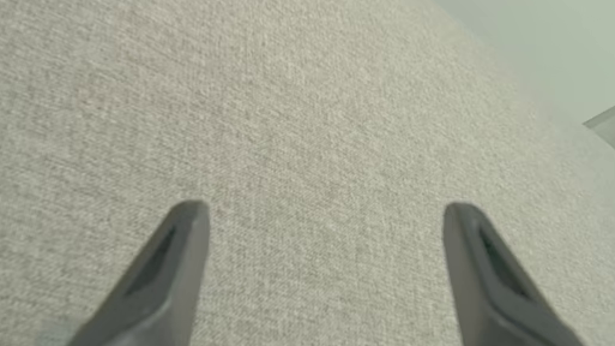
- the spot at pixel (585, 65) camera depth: 0.84 m
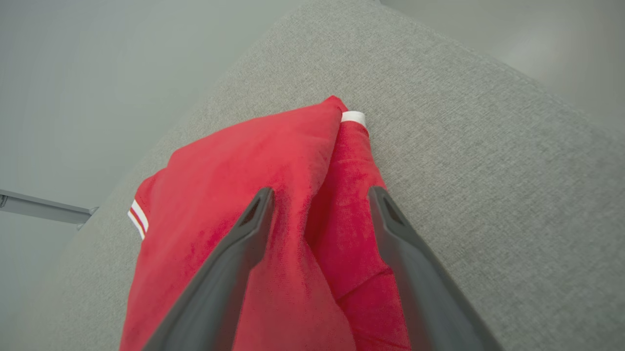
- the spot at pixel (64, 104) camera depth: 0.48 m
